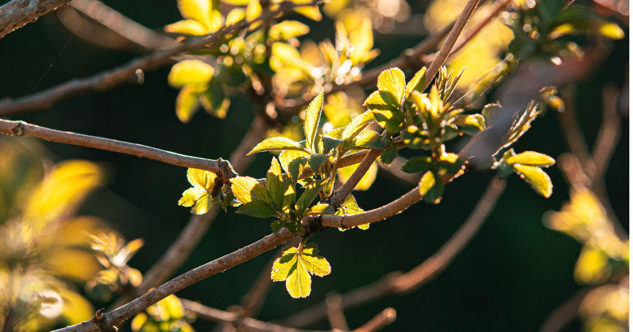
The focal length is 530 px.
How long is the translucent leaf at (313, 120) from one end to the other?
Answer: 2.7 centimeters
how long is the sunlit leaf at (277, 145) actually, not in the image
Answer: 2.5 centimeters
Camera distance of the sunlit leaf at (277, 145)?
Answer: 23.5 centimeters
